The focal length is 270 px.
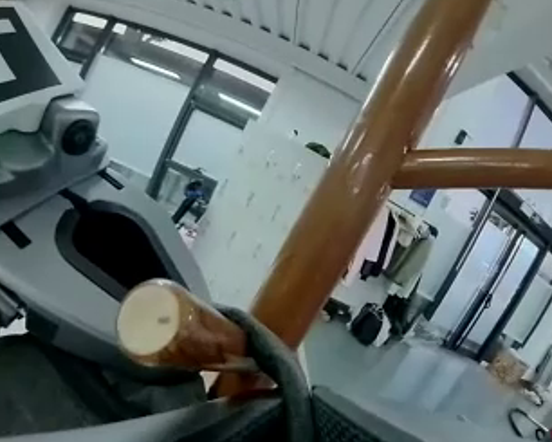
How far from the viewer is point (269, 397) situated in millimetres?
91

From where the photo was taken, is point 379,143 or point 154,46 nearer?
point 379,143

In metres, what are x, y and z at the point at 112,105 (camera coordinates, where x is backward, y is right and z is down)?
(-3.302, -2.180, -1.561)

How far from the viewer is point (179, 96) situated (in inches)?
130.30

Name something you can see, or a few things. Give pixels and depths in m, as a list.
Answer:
- strap [300,410]: 0.088 m
- peg [175,318]: 0.072 m

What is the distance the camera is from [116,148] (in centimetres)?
335.3

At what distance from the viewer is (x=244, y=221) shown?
105.94 inches

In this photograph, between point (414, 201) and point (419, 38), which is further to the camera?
point (414, 201)

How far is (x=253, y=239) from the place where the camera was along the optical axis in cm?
270.2

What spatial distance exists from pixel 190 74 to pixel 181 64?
20.5 centimetres

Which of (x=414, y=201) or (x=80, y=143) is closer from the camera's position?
(x=80, y=143)

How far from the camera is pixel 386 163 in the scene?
101 millimetres

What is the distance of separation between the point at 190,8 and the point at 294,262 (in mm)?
3875

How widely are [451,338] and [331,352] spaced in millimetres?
2555

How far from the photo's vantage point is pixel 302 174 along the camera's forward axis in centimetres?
264.4

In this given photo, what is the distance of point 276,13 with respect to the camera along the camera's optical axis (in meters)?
2.401

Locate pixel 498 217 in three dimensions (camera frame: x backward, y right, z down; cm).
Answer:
(-329.4, 330.4, -12.9)

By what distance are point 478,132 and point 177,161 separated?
3.973 metres
